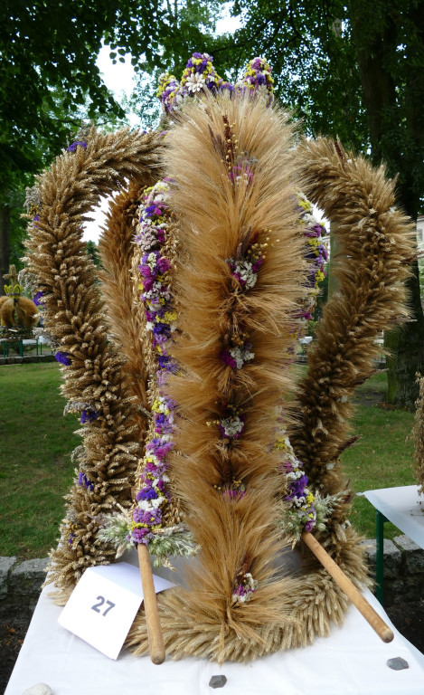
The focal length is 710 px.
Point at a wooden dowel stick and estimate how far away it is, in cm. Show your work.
Position in the image: (151, 606)
Edge pixels: (141, 543), (158, 663)
Span in pixels = sqrt((158 - 141)^2 + (663 - 543)^2) = 121 px
True span ≈ 22.4 cm
Depth = focal length * true span / span in pixels = 710 * 22.4 / 121 = 131.4 cm
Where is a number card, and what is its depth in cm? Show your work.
Position in the image: (106, 605)
Edge pixels: (80, 636), (137, 567)
Span in pixels = sqrt((137 - 80)^2 + (636 - 567)^2) = 89 px
True span ≈ 18.7 cm
Depth = focal length * true span / span in pixels = 710 * 18.7 / 89 = 149.2 cm
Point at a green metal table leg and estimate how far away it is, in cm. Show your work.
Position in the image: (380, 557)
Edge pixels: (380, 511), (381, 604)
Span in pixels = sqrt((381 - 380)^2 + (604 - 511)^2) = 93 px
True span ≈ 30.7 cm
Depth = focal length * true span / span in pixels = 710 * 30.7 / 93 = 234.4 cm
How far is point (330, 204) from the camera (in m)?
1.689
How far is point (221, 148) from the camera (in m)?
1.354
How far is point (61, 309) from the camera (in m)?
1.567
